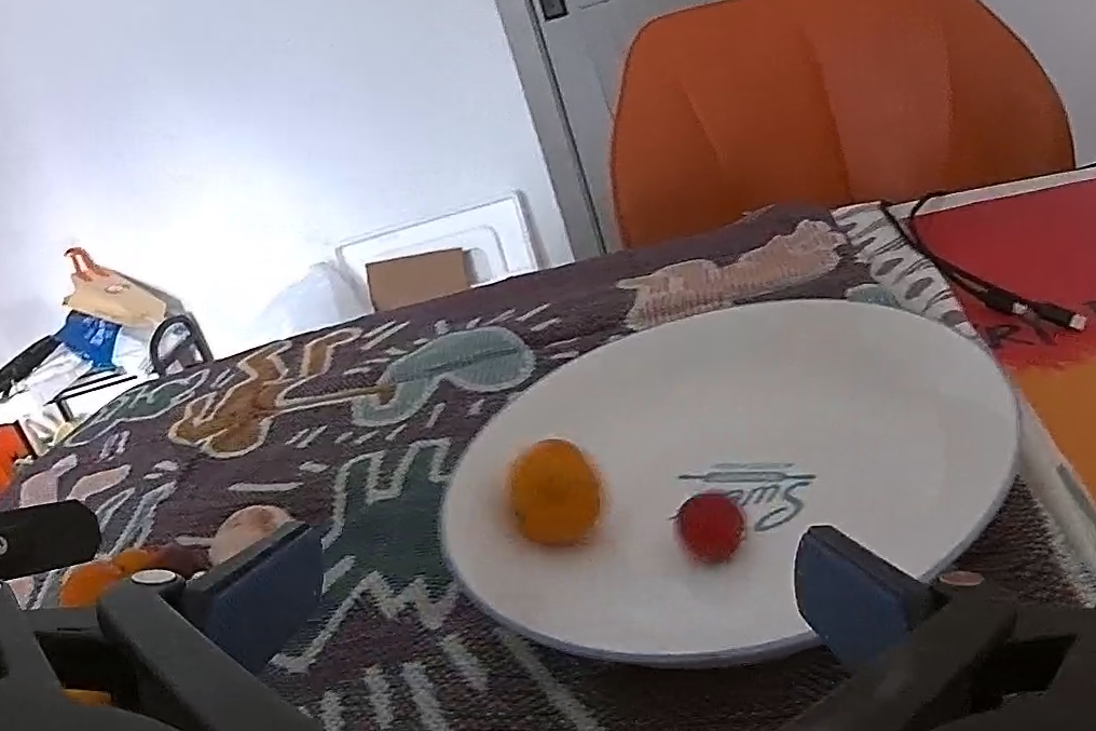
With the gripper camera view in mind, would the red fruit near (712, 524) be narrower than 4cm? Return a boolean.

True

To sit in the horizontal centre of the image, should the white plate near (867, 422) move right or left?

Left

